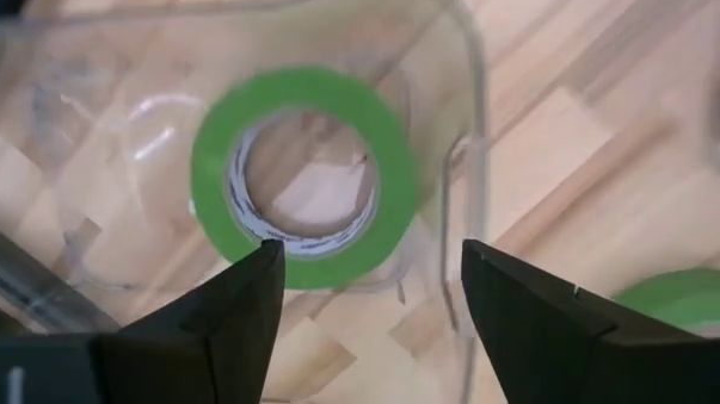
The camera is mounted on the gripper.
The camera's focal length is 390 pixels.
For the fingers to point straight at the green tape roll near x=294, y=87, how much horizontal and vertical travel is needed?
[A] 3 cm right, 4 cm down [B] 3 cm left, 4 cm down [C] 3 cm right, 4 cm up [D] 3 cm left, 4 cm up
[D]
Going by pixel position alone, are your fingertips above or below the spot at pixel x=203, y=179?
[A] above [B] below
[B]
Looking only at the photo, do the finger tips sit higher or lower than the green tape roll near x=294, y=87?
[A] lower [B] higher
[A]
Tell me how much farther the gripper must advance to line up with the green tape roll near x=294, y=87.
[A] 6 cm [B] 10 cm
[B]
